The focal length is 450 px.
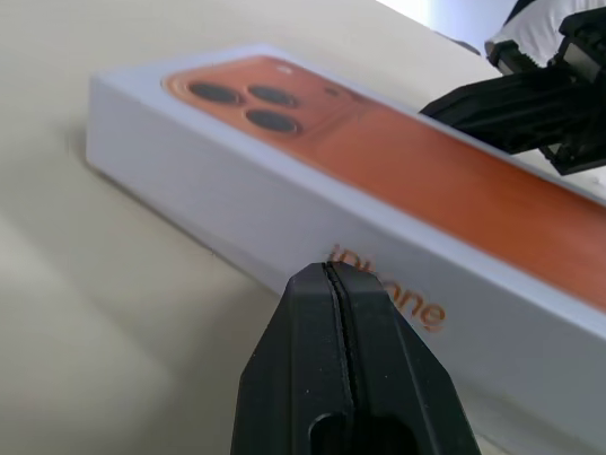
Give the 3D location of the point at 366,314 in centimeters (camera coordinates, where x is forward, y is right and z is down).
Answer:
(7.1, 1.0, 1.4)

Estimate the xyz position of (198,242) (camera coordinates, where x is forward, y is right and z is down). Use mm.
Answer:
(119, -28, 4)

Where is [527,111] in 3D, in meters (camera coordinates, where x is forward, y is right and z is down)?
(0.172, 0.085, -0.044)

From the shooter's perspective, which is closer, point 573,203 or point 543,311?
point 543,311

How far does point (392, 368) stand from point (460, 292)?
0.115 feet

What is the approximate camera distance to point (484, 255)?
0.308ft

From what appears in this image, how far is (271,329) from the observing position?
0.07m

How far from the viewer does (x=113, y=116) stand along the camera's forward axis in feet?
0.37

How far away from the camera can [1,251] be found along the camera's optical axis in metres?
0.10

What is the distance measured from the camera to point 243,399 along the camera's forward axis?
6.0cm

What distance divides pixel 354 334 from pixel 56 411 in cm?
5.5

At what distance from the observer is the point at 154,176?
0.11 meters

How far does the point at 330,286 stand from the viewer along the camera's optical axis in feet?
0.26

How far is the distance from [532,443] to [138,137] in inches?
4.64

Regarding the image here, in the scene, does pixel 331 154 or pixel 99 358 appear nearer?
pixel 99 358

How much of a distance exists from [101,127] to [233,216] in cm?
4.3

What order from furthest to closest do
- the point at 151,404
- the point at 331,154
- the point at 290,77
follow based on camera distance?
the point at 290,77, the point at 331,154, the point at 151,404

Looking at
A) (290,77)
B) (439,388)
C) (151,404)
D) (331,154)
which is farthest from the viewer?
(290,77)

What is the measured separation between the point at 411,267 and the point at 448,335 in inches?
0.69

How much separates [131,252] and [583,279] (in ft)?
0.34

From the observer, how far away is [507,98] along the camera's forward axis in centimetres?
17.5

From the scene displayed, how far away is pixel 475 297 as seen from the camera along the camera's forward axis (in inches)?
3.52

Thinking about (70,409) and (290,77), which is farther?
(290,77)
